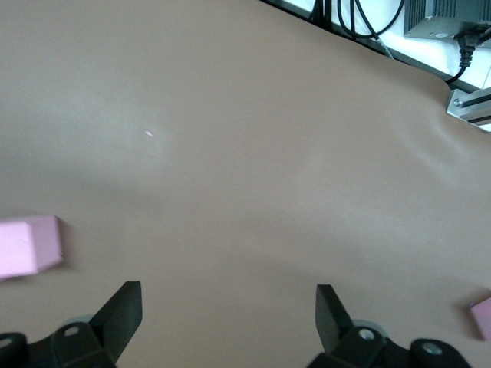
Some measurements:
lateral move to align with the pinkish-red block near <29, 239> - Left by 25.8 cm.
